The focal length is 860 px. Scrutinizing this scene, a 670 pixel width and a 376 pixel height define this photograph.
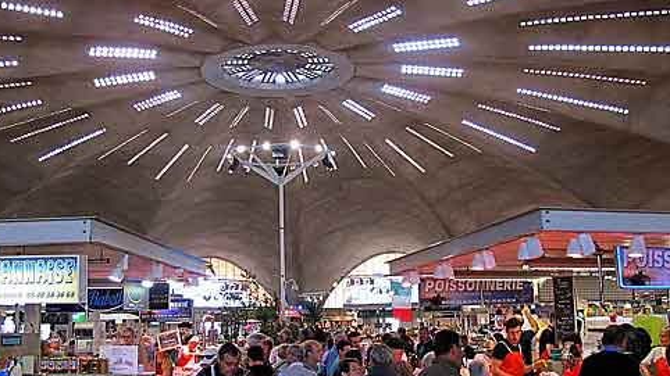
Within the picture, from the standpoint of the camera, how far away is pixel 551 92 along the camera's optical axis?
869 inches

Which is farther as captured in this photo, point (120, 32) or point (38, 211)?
point (38, 211)

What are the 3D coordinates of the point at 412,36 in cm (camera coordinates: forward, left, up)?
(1922, -173, 340)

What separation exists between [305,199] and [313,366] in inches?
1130

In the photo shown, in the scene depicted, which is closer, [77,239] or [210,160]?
[77,239]

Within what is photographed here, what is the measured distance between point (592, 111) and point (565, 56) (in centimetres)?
422

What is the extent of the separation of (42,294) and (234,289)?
26.3m

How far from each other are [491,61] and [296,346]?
41.7 feet

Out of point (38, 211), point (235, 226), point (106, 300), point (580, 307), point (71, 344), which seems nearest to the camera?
point (71, 344)

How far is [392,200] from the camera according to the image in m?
37.4

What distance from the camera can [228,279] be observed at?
137 ft

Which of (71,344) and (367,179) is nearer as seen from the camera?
(71,344)

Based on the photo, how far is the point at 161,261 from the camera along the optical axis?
1745 cm

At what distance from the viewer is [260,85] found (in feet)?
76.7

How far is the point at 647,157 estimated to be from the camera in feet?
88.3

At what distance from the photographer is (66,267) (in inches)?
459

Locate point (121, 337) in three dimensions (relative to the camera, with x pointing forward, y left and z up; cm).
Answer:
(1604, 401, -282)

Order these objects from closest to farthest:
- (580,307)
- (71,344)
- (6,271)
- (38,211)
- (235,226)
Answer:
(6,271) < (71,344) < (580,307) < (38,211) < (235,226)

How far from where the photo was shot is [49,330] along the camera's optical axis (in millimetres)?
23154

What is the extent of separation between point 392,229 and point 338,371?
3124cm

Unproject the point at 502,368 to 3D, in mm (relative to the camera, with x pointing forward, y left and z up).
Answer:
(10872, -2124, -2291)

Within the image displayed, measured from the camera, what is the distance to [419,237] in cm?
3993

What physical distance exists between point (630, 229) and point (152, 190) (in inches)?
943
